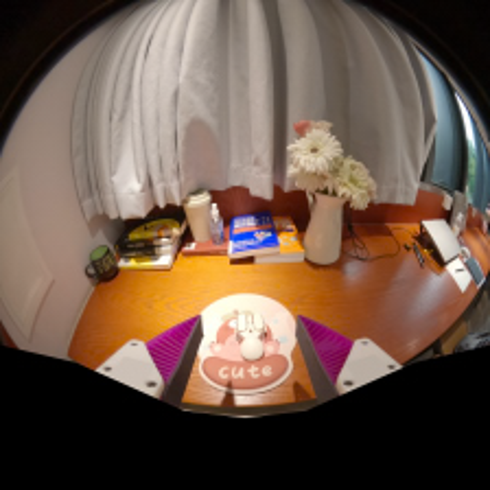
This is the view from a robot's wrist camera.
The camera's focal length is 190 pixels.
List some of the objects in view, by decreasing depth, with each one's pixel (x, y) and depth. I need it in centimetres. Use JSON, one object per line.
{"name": "red book", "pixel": [189, 248], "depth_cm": 60.5}
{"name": "blue book", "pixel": [250, 235], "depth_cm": 58.8}
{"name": "black cable", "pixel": [362, 252], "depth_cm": 57.1}
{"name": "clear plastic bottle", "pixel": [217, 222], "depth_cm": 56.0}
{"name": "white paper cup", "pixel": [197, 204], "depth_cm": 53.3}
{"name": "white flower vase", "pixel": [322, 237], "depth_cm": 50.3}
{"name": "dark green mug", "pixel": [103, 265], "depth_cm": 47.9}
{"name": "white flower", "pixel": [309, 182], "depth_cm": 40.6}
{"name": "white flower", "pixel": [355, 182], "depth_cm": 36.8}
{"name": "white flower", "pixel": [324, 125], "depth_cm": 35.7}
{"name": "white flower", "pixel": [316, 152], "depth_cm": 35.6}
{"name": "pink cartoon placemat", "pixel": [248, 342], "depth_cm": 32.9}

